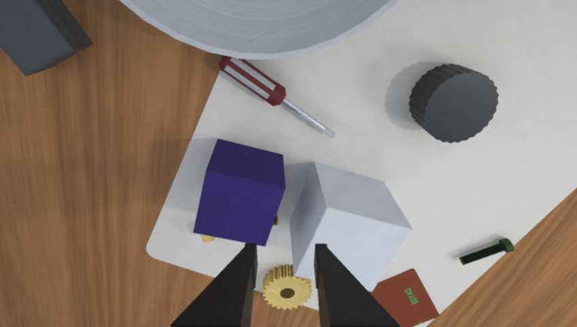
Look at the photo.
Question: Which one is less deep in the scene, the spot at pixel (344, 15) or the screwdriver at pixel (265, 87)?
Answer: The spot at pixel (344, 15) is closer to the camera.

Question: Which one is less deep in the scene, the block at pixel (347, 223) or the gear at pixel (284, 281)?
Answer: The block is closer to the camera.

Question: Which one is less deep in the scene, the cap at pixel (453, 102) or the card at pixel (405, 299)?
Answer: The cap is closer to the camera.

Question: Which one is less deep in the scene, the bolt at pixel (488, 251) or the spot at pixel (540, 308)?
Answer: The bolt at pixel (488, 251) is closer to the camera.

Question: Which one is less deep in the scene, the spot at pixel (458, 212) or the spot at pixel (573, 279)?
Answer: The spot at pixel (458, 212) is closer to the camera.

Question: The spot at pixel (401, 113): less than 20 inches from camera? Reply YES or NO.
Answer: YES

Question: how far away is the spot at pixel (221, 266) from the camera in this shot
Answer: About 11.6 inches.

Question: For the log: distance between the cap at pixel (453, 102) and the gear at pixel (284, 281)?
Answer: Estimated: 7.9 inches.

